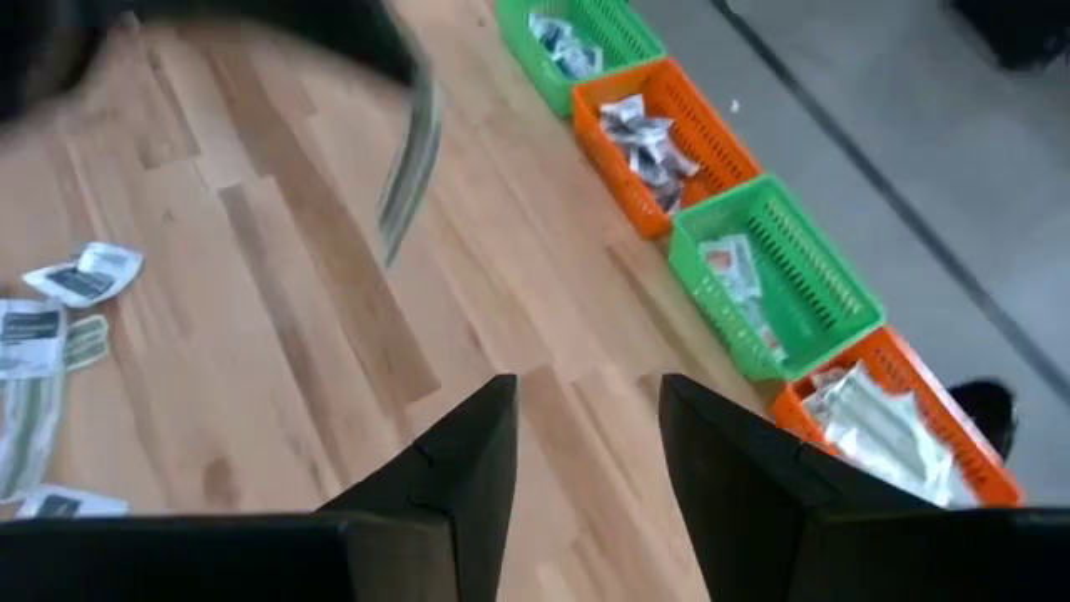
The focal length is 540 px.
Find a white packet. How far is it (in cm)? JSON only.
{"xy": [84, 283], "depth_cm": 37.9}
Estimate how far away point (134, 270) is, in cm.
39.2
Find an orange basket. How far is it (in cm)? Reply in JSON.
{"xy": [656, 81], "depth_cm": 51.3}
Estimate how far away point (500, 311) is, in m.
0.430
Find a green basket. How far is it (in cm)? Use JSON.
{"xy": [823, 310], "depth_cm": 45.6}
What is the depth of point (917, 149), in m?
1.862
